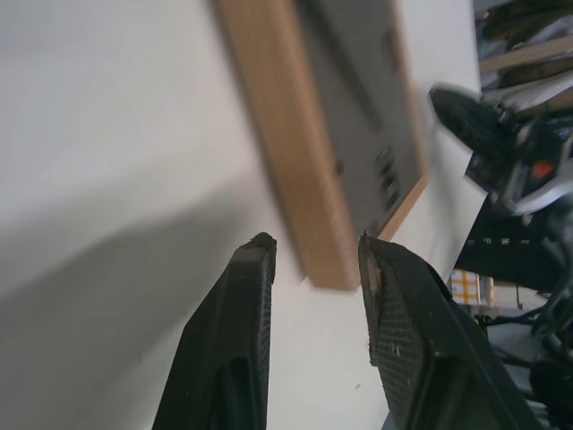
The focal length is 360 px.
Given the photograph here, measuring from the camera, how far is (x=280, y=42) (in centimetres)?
11.1

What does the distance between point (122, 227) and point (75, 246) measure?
0.49 inches

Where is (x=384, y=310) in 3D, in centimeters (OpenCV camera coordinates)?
(2.2, 2.1, 7.9)

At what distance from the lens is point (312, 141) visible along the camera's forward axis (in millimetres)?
121

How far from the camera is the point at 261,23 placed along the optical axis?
0.368 ft

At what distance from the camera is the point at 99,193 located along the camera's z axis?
0.092m

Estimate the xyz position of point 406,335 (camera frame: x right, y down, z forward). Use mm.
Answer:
(23, 23, 67)

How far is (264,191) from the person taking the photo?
0.139 m

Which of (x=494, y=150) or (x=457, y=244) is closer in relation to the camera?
(x=494, y=150)

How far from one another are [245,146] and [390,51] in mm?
103

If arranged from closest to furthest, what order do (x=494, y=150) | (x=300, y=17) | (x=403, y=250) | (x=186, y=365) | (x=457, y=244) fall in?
(x=186, y=365) → (x=403, y=250) → (x=300, y=17) → (x=494, y=150) → (x=457, y=244)

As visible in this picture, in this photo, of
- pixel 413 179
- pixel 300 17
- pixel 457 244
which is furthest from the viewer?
pixel 457 244

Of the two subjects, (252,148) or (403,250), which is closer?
(403,250)

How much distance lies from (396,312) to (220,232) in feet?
0.225

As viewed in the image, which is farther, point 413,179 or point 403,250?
point 413,179

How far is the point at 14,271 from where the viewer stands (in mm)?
77

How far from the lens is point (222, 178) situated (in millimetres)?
123

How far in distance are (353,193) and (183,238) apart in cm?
6.5

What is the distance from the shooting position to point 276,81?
0.118m

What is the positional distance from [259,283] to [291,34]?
0.082 m

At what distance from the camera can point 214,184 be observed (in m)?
0.121

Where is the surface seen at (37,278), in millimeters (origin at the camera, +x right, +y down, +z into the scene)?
(-57, 14, 81)

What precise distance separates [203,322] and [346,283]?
0.086m
